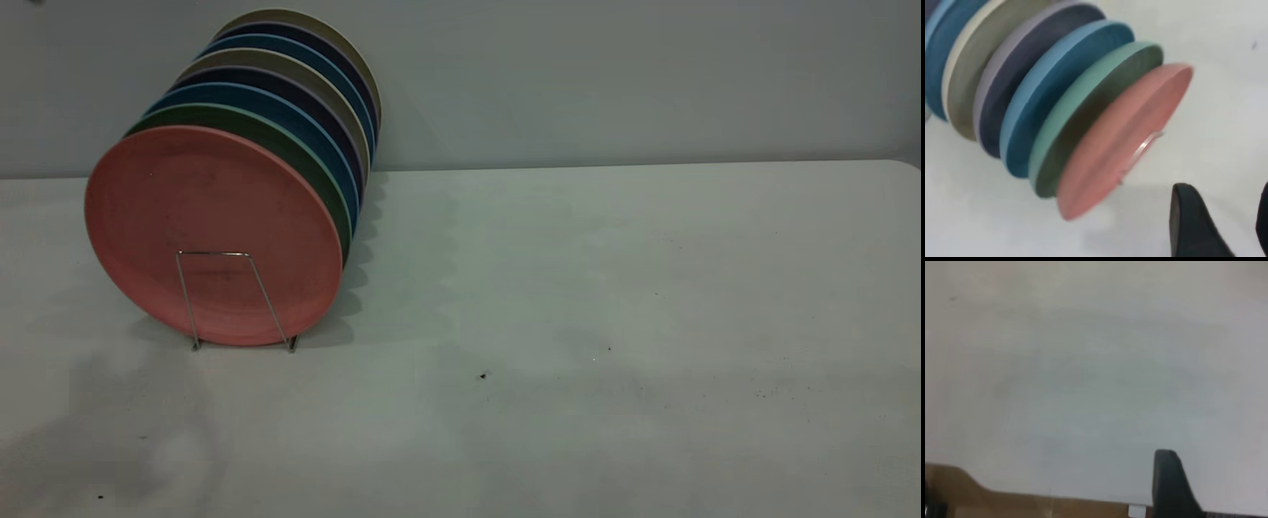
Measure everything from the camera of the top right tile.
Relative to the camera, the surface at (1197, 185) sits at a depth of 43.8 centimetres.
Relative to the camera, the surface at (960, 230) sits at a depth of 47.2 centimetres.
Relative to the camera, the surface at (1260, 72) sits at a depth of 43.3 centimetres.
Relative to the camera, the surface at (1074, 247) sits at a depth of 44.8 centimetres.
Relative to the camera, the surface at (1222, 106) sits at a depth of 44.4 centimetres.
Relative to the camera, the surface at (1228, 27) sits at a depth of 44.5 centimetres.
